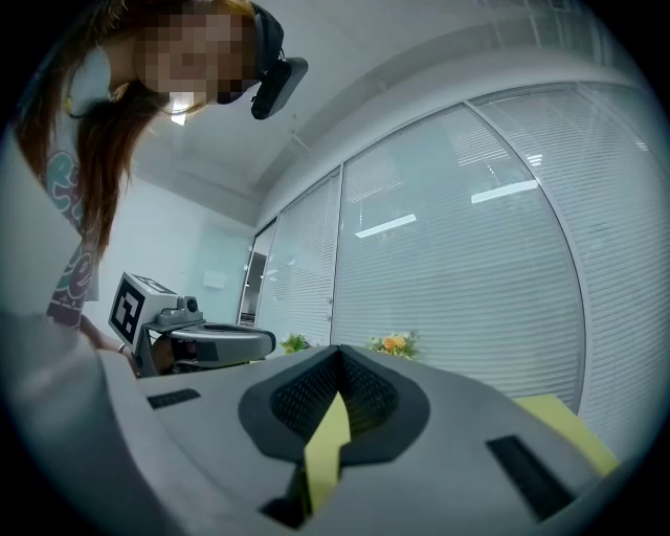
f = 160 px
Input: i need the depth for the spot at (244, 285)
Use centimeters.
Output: 225.0
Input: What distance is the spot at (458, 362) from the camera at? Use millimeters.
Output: 415
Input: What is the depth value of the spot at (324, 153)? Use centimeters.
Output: 159.0
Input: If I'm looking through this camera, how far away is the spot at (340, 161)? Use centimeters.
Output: 126.2
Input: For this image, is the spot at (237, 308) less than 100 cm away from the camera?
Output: No
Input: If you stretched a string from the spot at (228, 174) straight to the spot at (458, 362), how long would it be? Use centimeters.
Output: 374.0
